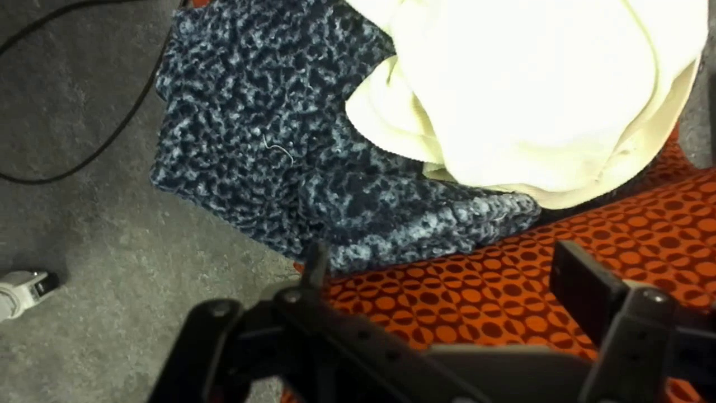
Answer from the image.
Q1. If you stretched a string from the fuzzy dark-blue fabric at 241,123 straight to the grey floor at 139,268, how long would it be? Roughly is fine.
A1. 84 centimetres

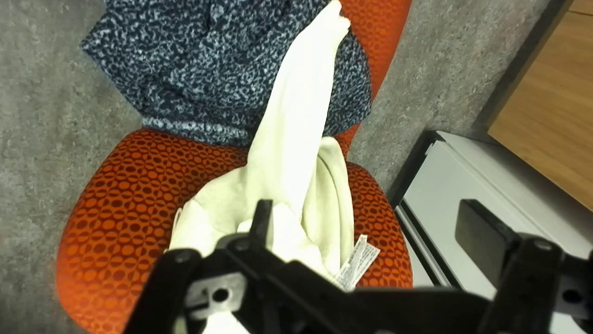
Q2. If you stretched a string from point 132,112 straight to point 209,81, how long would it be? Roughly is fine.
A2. 83 centimetres

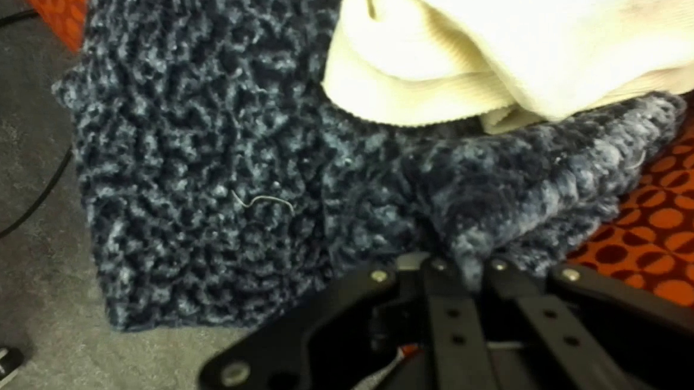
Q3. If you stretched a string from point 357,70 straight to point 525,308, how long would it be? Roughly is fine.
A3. 10 centimetres

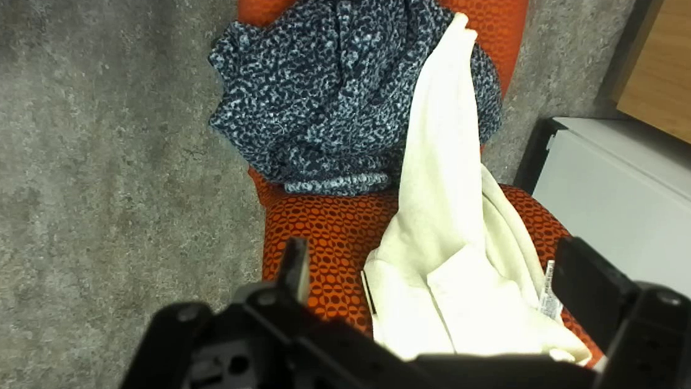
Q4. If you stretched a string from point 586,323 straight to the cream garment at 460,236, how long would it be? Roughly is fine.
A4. 50 centimetres

